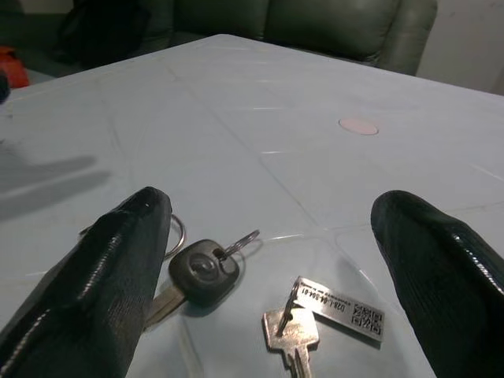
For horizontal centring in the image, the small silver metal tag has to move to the left.
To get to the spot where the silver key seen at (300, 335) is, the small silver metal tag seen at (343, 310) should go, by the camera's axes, 2.4 cm left, 0.6 cm down and 1.4 cm back.
